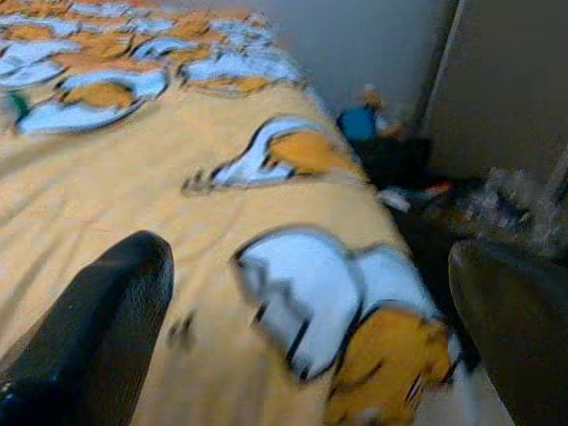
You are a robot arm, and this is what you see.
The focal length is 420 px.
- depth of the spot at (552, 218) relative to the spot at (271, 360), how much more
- 65.7 centimeters
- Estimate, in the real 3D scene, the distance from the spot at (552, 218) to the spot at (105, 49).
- 96.3 centimeters
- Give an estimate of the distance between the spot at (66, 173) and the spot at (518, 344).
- 36.8 centimeters
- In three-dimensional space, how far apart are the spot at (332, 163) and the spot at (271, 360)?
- 21.5 centimeters
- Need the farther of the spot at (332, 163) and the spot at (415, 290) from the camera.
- The spot at (332, 163)
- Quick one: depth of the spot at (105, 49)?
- 72.3 centimeters
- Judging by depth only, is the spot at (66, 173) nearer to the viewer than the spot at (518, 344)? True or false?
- False
